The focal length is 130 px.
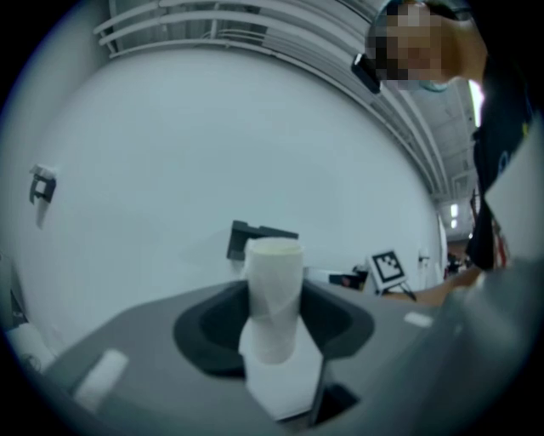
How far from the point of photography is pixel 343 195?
20.99 inches

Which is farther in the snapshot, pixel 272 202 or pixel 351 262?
pixel 351 262

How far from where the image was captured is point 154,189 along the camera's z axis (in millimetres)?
302

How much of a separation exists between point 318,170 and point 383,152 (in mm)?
953

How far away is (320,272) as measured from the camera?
21.0 centimetres

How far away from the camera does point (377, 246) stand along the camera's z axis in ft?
1.833

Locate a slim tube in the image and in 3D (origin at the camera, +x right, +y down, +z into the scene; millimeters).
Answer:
(274, 294), at (1, 46, 70)

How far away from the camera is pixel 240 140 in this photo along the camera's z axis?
42.5 centimetres

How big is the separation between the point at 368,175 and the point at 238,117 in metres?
0.770

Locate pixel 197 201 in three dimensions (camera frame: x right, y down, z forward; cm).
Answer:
(-22.0, -4.7, 34.1)

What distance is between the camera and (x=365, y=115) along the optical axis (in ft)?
3.132

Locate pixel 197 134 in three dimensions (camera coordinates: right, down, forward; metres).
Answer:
(-0.273, -0.302, 0.377)

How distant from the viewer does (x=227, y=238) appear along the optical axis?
34.9 centimetres

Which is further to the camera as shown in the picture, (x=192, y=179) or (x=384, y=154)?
(x=384, y=154)

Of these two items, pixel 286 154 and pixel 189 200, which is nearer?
pixel 189 200

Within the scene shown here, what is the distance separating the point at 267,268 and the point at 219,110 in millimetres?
639

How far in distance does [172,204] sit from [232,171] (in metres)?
0.211

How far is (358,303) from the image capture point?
0.049 meters
